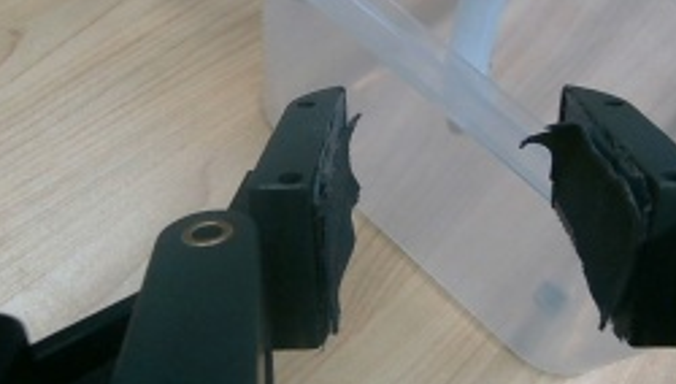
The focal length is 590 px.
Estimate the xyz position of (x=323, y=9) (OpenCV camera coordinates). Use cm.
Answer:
(-0.4, -4.8, 15.2)

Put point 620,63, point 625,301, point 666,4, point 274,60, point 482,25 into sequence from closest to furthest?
point 625,301 → point 482,25 → point 274,60 → point 620,63 → point 666,4

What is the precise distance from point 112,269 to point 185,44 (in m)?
0.099

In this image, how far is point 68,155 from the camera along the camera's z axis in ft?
0.744

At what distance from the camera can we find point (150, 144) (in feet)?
0.762

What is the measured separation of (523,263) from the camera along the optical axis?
22.7 centimetres

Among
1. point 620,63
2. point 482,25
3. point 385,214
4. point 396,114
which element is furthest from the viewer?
point 620,63

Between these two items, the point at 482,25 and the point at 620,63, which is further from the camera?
the point at 620,63

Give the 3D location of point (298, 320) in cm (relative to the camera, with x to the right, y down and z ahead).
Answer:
(-0.5, 1.8, 8.6)

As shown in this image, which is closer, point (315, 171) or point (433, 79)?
point (315, 171)

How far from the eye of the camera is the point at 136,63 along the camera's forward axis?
24.8cm

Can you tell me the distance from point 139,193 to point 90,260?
2.8 centimetres

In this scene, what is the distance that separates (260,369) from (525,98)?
0.776 ft

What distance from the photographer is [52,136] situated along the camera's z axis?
22.9cm

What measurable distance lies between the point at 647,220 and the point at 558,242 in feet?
0.541

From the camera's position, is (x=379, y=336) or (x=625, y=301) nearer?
(x=625, y=301)

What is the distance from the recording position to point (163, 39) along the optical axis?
25.5 centimetres

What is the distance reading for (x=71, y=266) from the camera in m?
0.209

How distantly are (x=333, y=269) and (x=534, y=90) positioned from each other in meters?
0.212

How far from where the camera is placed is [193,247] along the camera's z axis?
0.075 meters

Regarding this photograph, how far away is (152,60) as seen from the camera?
24.9 cm

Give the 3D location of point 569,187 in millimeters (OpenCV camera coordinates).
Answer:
(41, -1, 100)

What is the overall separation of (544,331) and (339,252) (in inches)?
5.86
